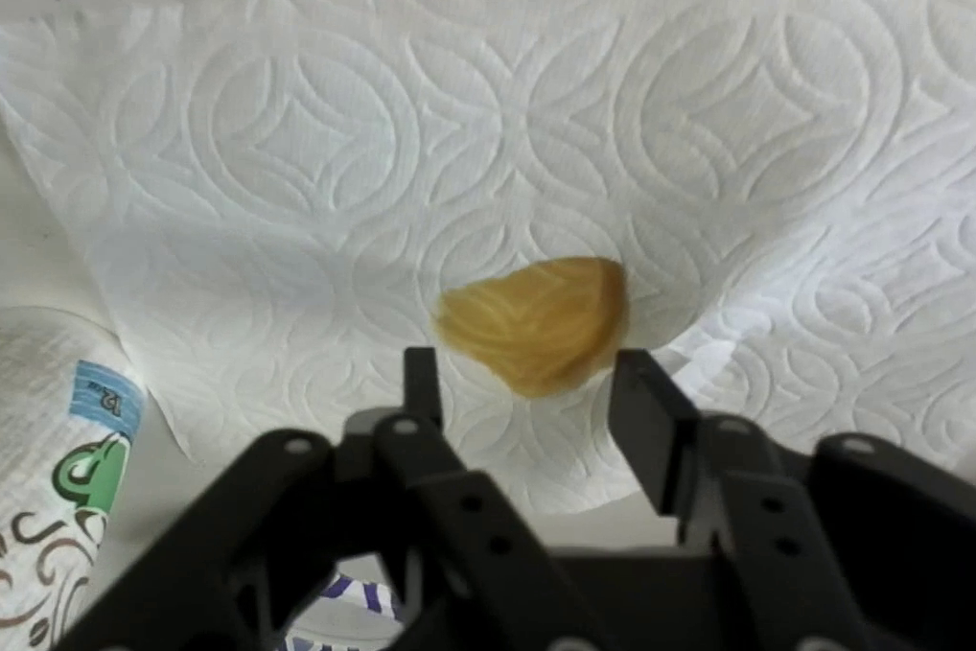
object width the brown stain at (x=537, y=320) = 52 millimeters.
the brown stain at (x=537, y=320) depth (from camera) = 213 millimeters.
